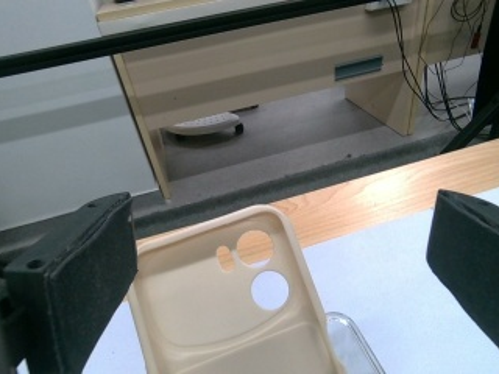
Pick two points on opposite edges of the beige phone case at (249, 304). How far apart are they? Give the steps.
Actual size ~ 8.2 cm
Endpoints: (139, 339), (314, 284)
Apparent size = sqrt((314 - 139)**2 + (339 - 284)**2) = 183 px
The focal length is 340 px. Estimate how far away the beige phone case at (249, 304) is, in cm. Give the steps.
Distance from the camera = focal length * actual size / apparent size = 340 * 8.2 / 183 = 15.2 cm
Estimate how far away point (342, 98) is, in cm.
203.6
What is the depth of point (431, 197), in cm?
36.4
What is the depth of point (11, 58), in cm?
78.5
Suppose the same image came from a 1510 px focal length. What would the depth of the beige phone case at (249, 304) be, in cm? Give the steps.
Distance from the camera = focal length * actual size / apparent size = 1510 * 8.2 / 183 = 67.7 cm
